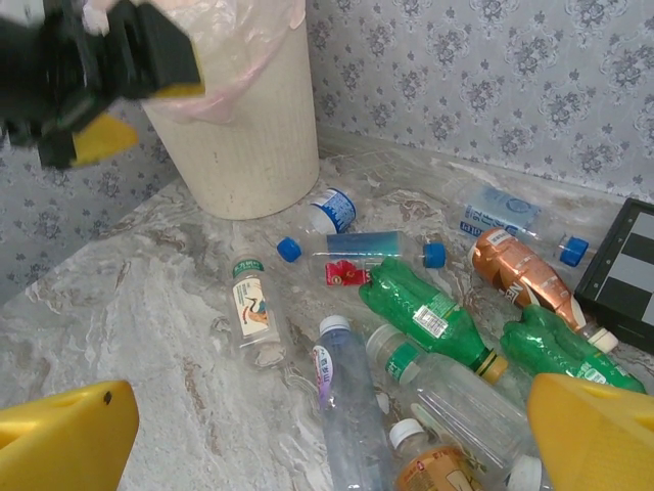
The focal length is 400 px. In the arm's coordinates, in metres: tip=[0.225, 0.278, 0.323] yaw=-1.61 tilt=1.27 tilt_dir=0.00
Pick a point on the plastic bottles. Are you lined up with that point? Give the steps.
Plastic bottles: pixel (424, 312)
Spot straight below the gripper: below the picture
Offset right in the picture ≈ 0.059 m
Offset up in the picture ≈ 0.197 m
Picture right, in the arm's axes = (cos(yaw), sin(yaw)) = (cos(-1.61), sin(-1.61)) = (-0.039, -0.999)
Picture up, in the arm's axes = (-sin(yaw), cos(yaw)) = (0.999, -0.039)
Move = offset right * picture right + offset up * picture up = 0.059 * (-0.039, -0.999) + 0.197 * (0.999, -0.039) = (0.195, -0.067) m
Goal = tip + move = (0.225, 0.278) + (0.195, -0.067) = (0.420, 0.211) m
Distance to move = sqrt(0.195^2 + (-0.067)^2) = 0.206 m
Lined up (within 0.02 m)? 0.206 >= 0.02, so no
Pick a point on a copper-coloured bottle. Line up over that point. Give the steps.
Copper-coloured bottle: pixel (521, 274)
Spot straight below the gripper: below the picture
Offset right in the picture ≈ 0.168 m
Offset up in the picture ≈ 0.238 m
Picture right, in the arm's axes = (cos(yaw), sin(yaw)) = (cos(-1.61), sin(-1.61)) = (-0.039, -0.999)
Picture up, in the arm's axes = (-sin(yaw), cos(yaw)) = (0.999, -0.039)
Move = offset right * picture right + offset up * picture up = 0.168 * (-0.039, -0.999) + 0.238 * (0.999, -0.039) = (0.231, -0.177) m
Goal = tip + move = (0.225, 0.278) + (0.231, -0.177) = (0.456, 0.101) m
Distance to move = sqrt(0.231^2 + (-0.177)^2) = 0.291 m
Lined up before moving (within 0.02 m)? 0.291 >= 0.02, so no
